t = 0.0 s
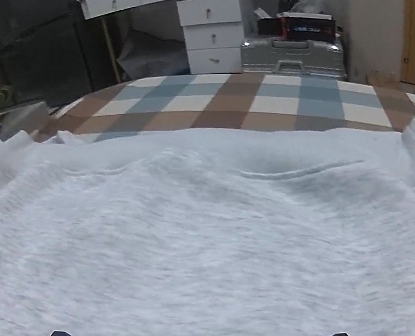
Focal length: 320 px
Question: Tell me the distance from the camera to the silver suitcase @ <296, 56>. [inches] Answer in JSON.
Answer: {"value_in": 50.8}

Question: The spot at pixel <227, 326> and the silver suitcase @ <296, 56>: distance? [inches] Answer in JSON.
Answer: {"value_in": 53.2}

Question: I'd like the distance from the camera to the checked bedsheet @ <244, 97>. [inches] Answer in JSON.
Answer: {"value_in": 17.4}

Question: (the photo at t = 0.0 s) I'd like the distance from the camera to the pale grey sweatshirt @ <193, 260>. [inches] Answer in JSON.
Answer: {"value_in": 6.4}

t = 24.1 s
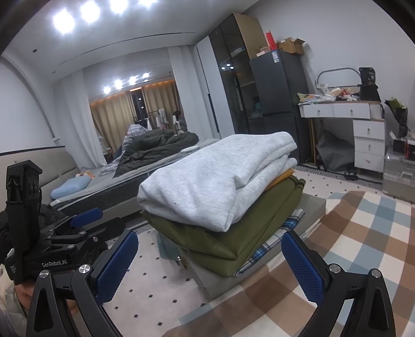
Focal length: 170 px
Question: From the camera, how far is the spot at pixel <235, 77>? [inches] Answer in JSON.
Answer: {"value_in": 89.3}

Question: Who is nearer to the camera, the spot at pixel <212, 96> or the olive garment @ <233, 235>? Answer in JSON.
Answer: {"value": "olive garment @ <233, 235>"}

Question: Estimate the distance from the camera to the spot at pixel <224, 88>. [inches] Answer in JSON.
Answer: {"value_in": 99.5}

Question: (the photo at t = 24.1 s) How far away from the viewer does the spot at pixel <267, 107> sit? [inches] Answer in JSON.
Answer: {"value_in": 74.8}

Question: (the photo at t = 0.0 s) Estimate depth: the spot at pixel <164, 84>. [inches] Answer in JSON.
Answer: {"value_in": 21.7}

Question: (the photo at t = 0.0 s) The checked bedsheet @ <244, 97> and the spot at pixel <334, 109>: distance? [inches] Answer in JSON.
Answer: {"value_in": 4.9}

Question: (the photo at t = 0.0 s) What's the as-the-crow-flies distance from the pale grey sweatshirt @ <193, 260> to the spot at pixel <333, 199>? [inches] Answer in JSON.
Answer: {"value_in": 3.8}

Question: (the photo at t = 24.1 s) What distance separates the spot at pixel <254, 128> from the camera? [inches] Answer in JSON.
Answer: {"value_in": 92.3}

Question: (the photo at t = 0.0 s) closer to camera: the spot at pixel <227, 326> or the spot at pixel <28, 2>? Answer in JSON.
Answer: {"value": "spot at pixel <227, 326>"}

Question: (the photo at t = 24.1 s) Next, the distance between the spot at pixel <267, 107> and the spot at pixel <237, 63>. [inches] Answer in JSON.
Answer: {"value_in": 34.0}

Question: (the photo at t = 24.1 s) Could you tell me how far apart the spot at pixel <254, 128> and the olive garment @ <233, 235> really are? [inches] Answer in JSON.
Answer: {"value_in": 90.5}

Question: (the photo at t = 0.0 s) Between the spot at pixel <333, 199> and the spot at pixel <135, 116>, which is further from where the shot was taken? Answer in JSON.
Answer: {"value": "spot at pixel <135, 116>"}

